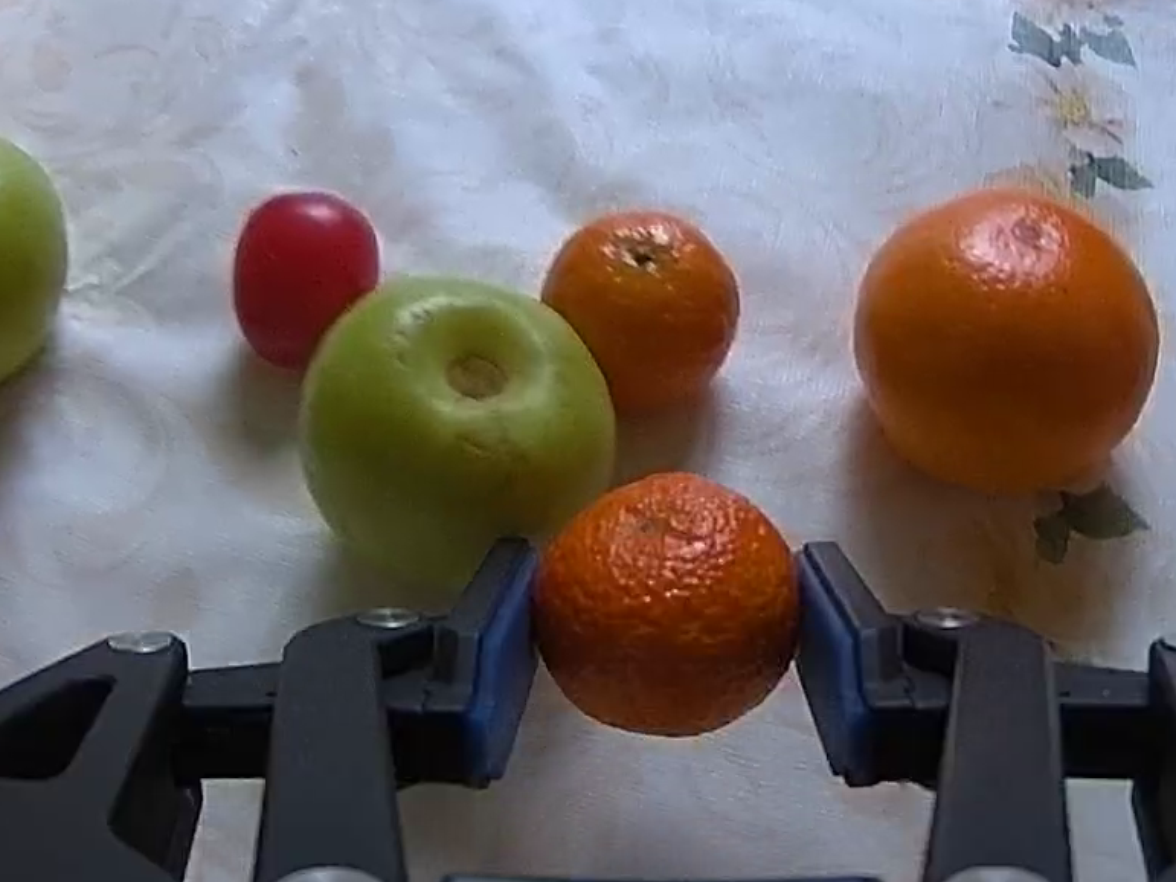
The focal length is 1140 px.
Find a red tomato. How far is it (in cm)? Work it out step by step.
Pixel: (308, 252)
Endpoints: (241, 331), (351, 206)
Size in pixels = √((351 - 241)² + (331 - 206)²) = 167 px
Real size ≈ 3.2 cm
Depth = focal length × real size / size in pixels = 1140 × 3.2 / 167 = 21.8 cm
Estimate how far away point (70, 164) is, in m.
0.247
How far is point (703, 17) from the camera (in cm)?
28.7
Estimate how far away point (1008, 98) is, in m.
0.272
